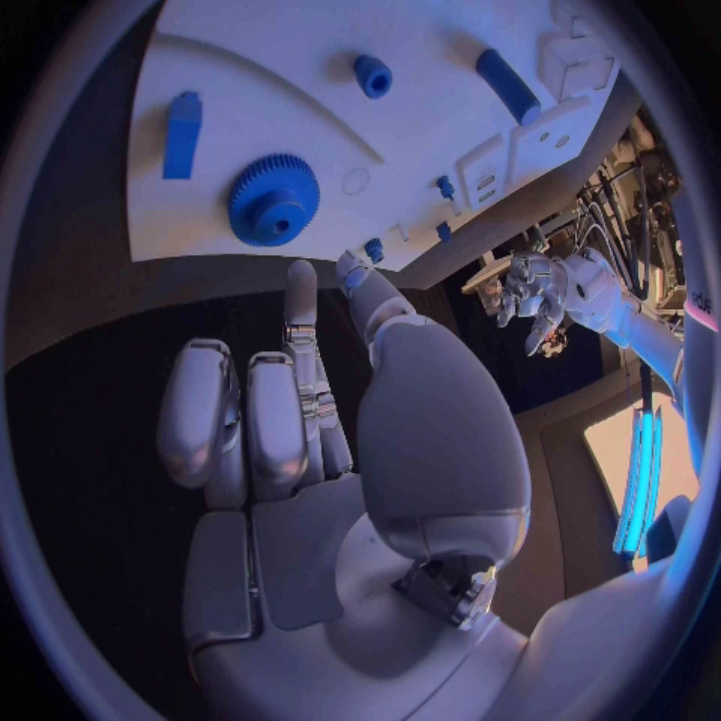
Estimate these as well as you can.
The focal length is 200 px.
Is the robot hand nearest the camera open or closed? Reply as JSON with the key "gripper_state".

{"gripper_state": "open"}

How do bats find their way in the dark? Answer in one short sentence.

Many bats make high-pitched calls and listen for the echoes.

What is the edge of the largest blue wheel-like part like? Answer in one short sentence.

Its edge is ringed with many small teeth.

Do you think the point at (353, 185) or the point at (409, 254) is closer to the camera?

the point at (353, 185)

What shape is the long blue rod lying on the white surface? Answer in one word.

Cylinder

Which is farther from the spot the photo was taken from, the point at (392, 173) or the gear at (272, 200)?

the point at (392, 173)

